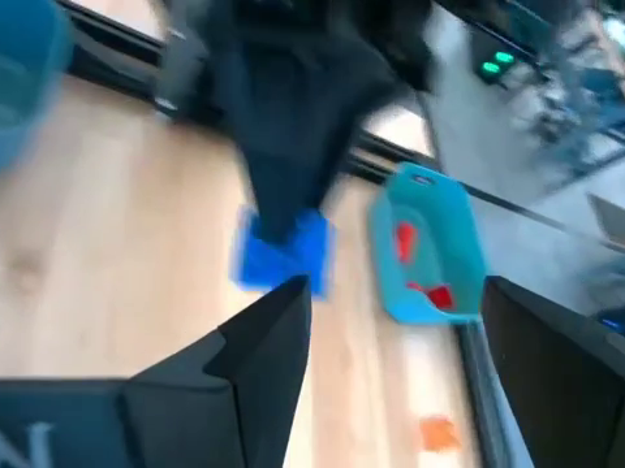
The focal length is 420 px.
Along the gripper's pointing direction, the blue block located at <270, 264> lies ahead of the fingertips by 0.048 meters.
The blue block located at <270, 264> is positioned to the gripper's left.
